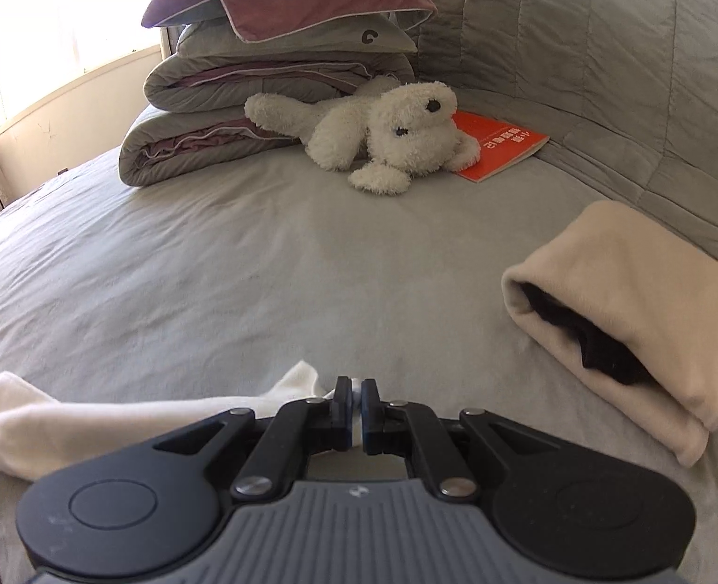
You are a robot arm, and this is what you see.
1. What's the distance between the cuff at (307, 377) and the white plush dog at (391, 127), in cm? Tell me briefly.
Straight-line distance, the cuff at (307, 377) to the white plush dog at (391, 127): 31.4 cm.
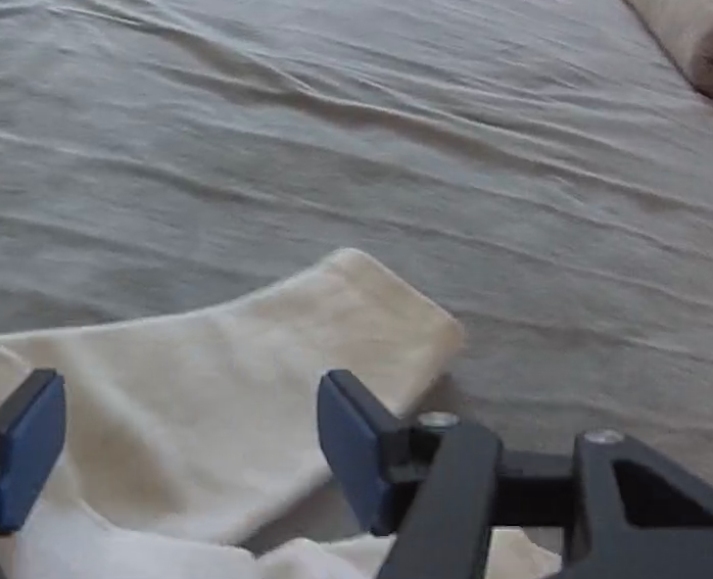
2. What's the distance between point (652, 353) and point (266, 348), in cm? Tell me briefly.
Straight-line distance, point (652, 353) to point (266, 348): 23.4 cm.
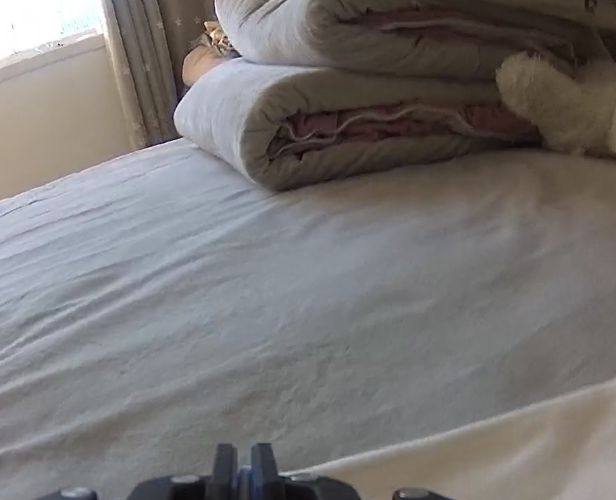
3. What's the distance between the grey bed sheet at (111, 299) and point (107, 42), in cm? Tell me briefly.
Straight-line distance, the grey bed sheet at (111, 299) to point (107, 42): 192.8 cm.
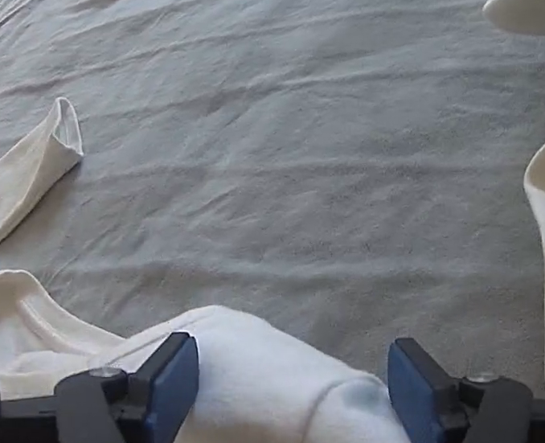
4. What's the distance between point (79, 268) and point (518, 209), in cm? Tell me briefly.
Straight-line distance, point (79, 268) to point (518, 209): 21.2 cm.
